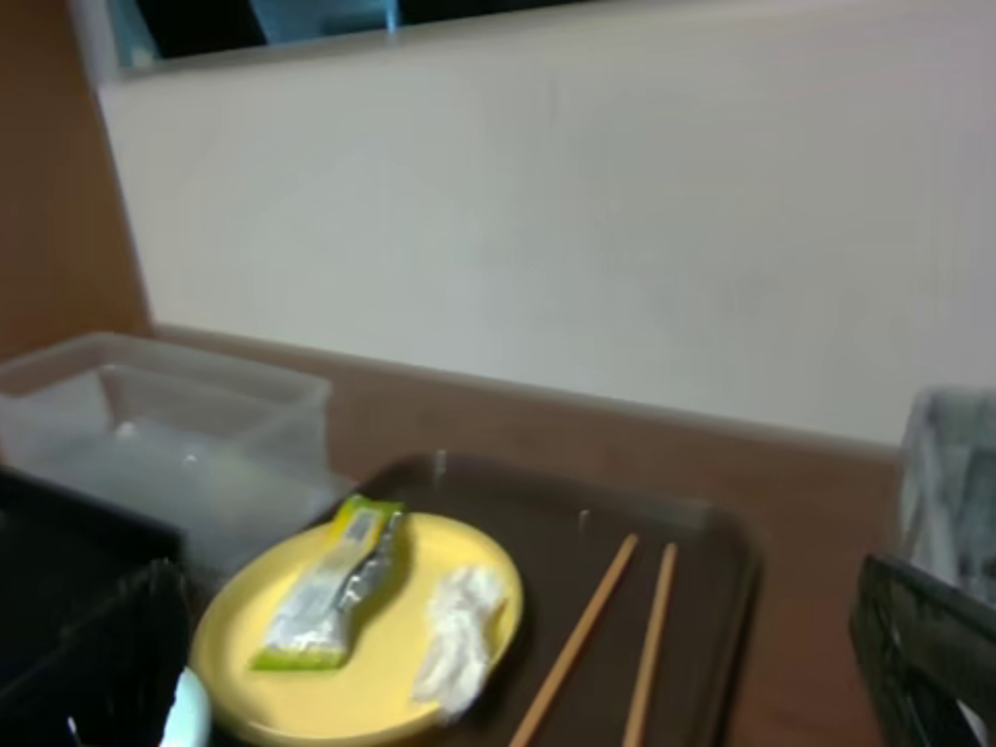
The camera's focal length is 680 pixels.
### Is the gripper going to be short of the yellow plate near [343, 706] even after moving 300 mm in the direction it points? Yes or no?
No.

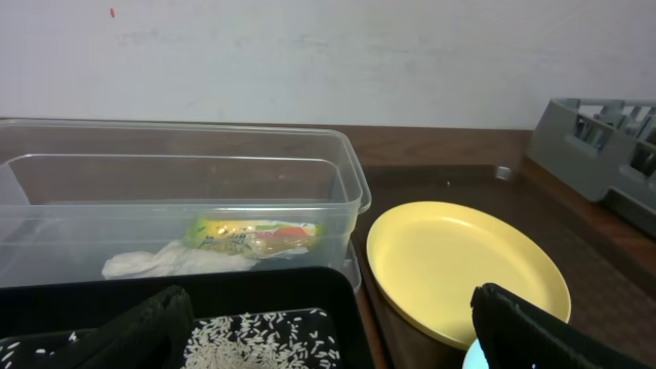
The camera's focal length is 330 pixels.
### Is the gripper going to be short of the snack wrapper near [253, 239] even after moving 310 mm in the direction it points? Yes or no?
No.

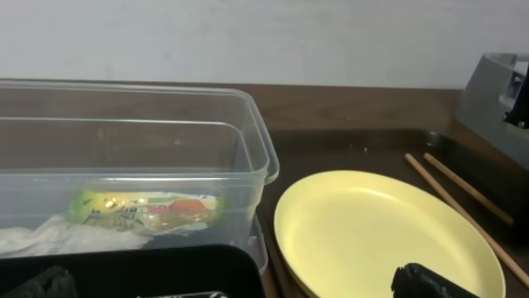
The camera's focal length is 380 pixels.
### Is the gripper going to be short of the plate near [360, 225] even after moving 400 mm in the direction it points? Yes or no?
No.

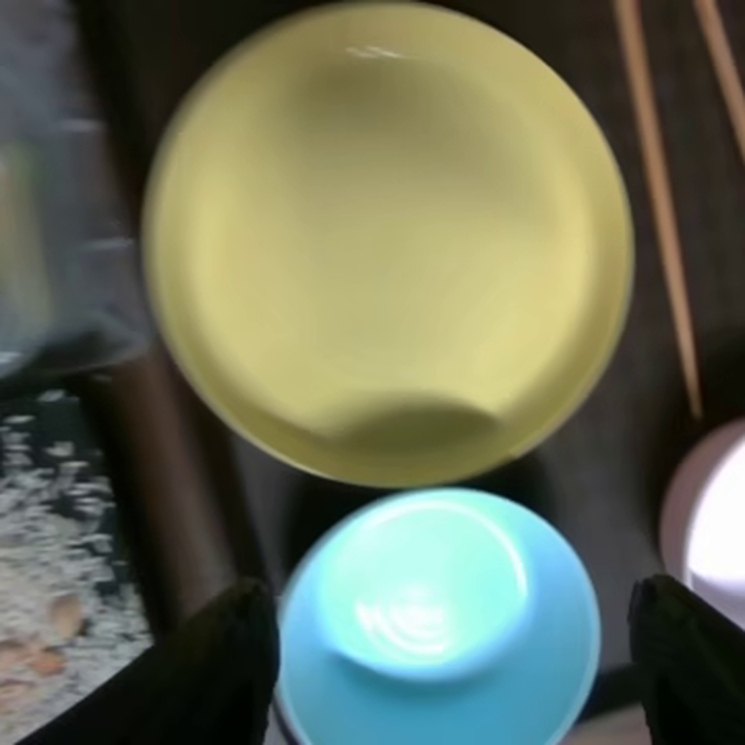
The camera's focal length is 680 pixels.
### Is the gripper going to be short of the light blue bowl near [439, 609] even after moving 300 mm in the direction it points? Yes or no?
No.

